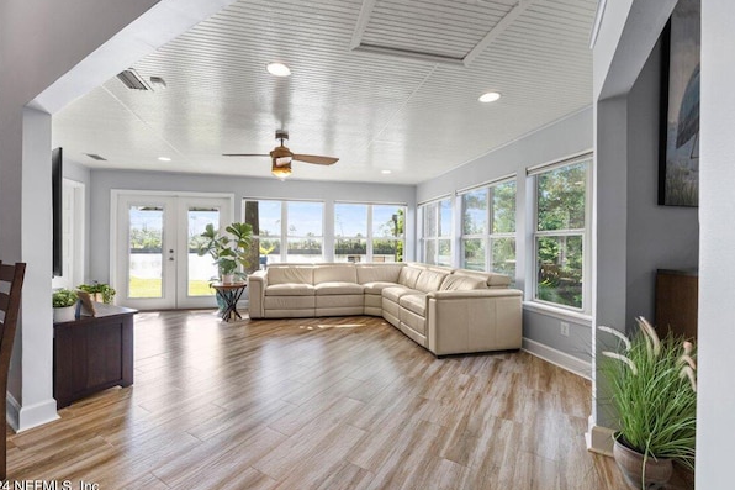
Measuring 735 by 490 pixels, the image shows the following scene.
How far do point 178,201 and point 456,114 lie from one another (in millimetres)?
5108

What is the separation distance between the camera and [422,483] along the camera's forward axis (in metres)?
1.81

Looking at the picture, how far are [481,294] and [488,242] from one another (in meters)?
1.30

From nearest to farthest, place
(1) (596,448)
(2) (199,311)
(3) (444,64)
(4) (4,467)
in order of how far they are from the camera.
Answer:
(4) (4,467)
(1) (596,448)
(3) (444,64)
(2) (199,311)

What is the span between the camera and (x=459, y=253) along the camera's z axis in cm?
576

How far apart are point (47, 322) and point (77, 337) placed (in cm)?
27

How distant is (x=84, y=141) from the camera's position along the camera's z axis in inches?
172

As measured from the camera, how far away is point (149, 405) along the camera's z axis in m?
2.58

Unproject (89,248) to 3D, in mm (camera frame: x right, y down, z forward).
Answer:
(-4617, 61, 5859)

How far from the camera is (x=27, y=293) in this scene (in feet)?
7.23

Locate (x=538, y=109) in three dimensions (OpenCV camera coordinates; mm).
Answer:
(1595, -1269, 3414)

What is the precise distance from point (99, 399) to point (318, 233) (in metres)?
4.75

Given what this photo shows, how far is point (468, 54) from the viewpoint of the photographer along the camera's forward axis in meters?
2.41

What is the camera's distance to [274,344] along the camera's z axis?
13.8ft

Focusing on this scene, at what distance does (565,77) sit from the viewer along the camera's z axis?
2.76 metres

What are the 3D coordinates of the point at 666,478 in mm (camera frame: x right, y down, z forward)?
(1424, 1112, 1749)

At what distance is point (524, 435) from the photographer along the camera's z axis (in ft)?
7.50

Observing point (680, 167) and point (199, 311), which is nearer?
point (680, 167)

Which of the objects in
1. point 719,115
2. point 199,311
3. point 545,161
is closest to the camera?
point 719,115

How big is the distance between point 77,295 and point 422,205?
5.69 meters

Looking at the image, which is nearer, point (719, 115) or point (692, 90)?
point (719, 115)

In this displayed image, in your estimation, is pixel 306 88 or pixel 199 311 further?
pixel 199 311

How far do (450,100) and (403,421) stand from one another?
8.54 ft
